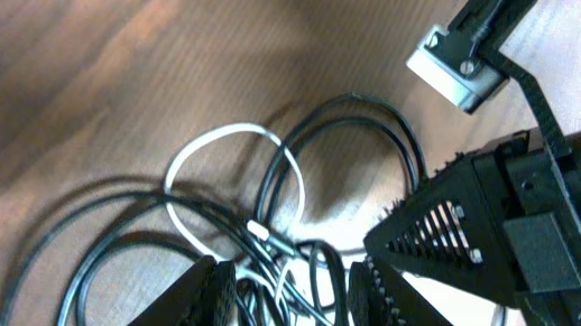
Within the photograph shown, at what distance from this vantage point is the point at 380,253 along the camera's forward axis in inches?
7.69

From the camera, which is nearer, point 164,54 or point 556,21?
point 164,54

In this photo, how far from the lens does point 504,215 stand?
134mm

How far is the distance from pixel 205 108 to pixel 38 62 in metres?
0.089

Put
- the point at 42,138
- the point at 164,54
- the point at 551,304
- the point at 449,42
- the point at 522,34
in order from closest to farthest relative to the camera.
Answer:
the point at 551,304 → the point at 449,42 → the point at 42,138 → the point at 164,54 → the point at 522,34

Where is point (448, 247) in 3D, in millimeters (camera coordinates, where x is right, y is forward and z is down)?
(71, 164, 38)

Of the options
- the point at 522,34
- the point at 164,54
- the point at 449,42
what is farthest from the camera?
the point at 522,34

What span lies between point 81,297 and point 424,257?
173 millimetres

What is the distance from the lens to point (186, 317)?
6.8 cm

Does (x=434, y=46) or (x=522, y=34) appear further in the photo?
(x=522, y=34)

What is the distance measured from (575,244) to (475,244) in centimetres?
3.6

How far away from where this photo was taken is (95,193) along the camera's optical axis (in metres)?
0.196

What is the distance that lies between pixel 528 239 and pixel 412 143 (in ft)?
0.503

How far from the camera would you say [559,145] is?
13.1 cm

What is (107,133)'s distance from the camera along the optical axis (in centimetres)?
19.8

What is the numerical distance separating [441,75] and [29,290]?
0.725 feet

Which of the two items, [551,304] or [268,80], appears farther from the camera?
[268,80]

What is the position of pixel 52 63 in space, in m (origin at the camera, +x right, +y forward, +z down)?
(-0.126, 0.190, -0.053)

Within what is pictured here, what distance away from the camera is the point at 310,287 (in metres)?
0.232

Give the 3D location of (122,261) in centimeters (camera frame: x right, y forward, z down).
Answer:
(-9.1, 19.9, 5.3)

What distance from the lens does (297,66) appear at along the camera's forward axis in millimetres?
242

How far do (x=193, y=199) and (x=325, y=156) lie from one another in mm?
91

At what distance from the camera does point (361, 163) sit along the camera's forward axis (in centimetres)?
25.8
